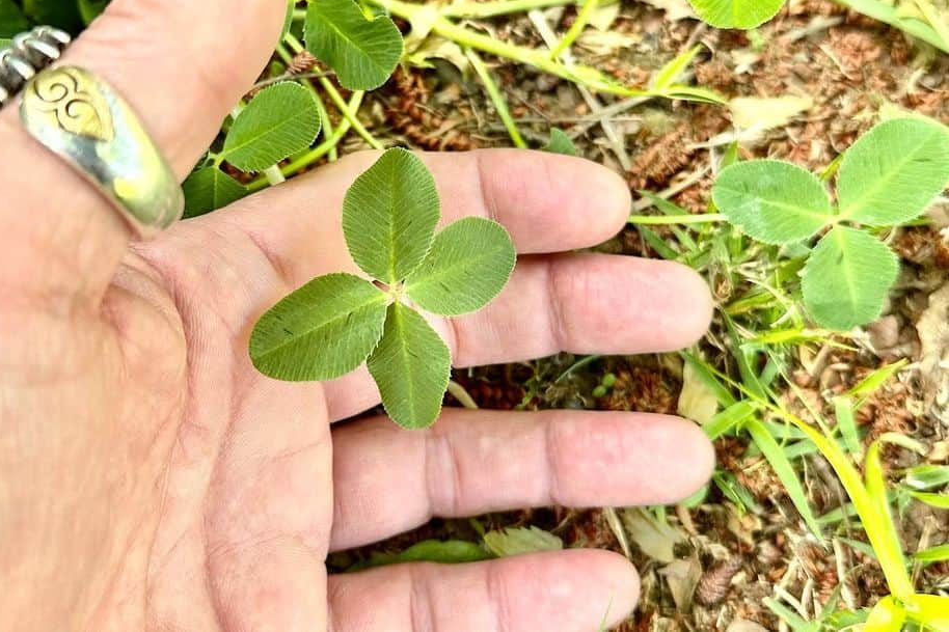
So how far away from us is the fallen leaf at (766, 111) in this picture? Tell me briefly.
About 307 millimetres from the camera.
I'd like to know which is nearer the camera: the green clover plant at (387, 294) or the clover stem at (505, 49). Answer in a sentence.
The green clover plant is the nearer one.
